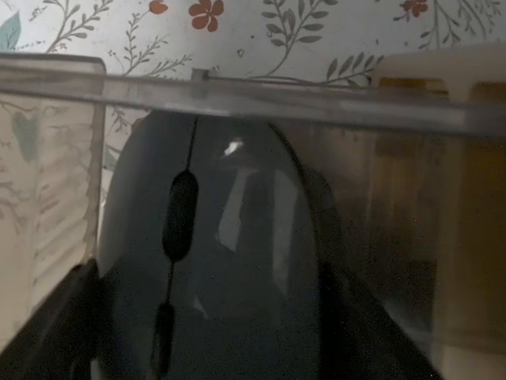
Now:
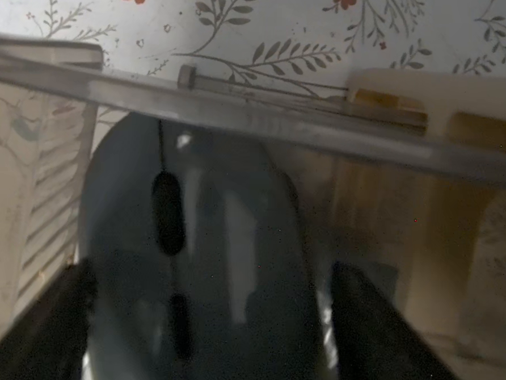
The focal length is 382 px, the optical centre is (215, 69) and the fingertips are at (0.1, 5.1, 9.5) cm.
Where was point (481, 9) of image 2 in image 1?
out of view
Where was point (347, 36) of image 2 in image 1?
[421, 43]
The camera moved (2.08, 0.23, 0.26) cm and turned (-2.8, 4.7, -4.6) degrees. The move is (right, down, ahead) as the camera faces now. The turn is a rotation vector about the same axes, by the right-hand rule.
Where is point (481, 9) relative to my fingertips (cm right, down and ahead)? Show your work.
Match in image 1: out of view, so can't triangulate
Depth by eye ≈ 21.5 cm
Right of the camera ≈ 15.1 cm
Down from the camera ≈ -3.1 cm
From the fingertips = (right, down, depth) - fingertips = (15.1, -3.1, 21.5) - (0.1, 5.1, 9.5) = (15.0, -8.2, 12.0) cm
Would closing now pinch that exact spot? no
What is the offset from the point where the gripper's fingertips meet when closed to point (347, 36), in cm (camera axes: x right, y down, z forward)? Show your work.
Match in image 1: (421, 43)
Lens distortion: small
Without the rotation = (421, 43) rotated by (2.8, -4.7, 4.6) degrees = (385, 40)
Parallax in x = 385 - 347 = 38 px
Pixels from centre = 385 - 215 = 170 px
Depth = (focal length × move right - pixels from centre × move ahead) / parallax = (382 × 2.08 - 170 × 0.26) / 38 = (794.56 - 44.2) / 38 = 750.36 / 38 = 19.7 cm
Right of the camera = (x - centre x) × depth / focal length = (347 - 215) × 19.7 / 382 = 6.8 cm
Down from the camera = (y - centre y) × depth / focal length = (36 - 69) × 19.7 / 382 = -1.7 cm
From the fingertips = (right, down, depth) - fingertips = (6.8, -1.7, 19.7) - (0.1, 5.1, 9.5) = (6.7, -6.8, 10.2) cm
Would closing now pinch that exact spot? no
